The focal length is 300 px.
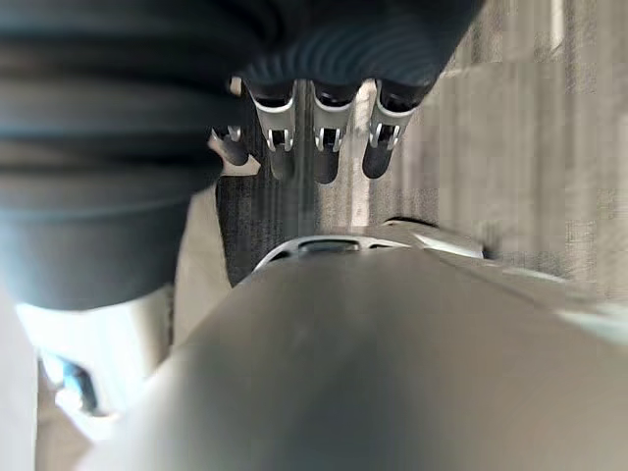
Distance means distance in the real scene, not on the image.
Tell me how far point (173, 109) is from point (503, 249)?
67.4 centimetres

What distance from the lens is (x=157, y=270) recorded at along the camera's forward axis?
0.096 m

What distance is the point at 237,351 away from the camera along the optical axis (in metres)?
0.097

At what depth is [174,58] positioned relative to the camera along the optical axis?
50 millimetres

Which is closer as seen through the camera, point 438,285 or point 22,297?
point 22,297

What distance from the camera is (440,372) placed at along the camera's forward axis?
87 mm

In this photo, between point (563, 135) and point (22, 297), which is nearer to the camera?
point (22, 297)

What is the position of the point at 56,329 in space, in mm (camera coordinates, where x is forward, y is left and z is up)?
(96, 82, -27)

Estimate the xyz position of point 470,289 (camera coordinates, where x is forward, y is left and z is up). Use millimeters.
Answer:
(117, -65, -17)

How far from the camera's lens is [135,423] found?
0.078 meters

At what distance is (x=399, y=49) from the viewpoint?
66 millimetres

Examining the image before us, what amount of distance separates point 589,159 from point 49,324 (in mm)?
765

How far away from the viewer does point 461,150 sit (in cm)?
61.3

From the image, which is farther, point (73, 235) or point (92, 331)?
point (92, 331)

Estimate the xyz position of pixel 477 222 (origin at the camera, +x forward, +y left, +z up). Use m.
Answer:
(0.602, -0.348, 0.051)

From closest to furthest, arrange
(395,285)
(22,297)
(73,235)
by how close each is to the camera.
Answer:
(73,235) < (22,297) < (395,285)

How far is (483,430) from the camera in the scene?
7.0cm

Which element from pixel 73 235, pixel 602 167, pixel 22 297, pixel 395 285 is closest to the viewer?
pixel 73 235

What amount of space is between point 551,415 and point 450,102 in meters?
0.691

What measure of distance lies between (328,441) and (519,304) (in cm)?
8.6

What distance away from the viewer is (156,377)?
0.310ft

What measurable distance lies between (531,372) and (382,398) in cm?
4.9

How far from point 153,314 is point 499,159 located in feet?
2.235
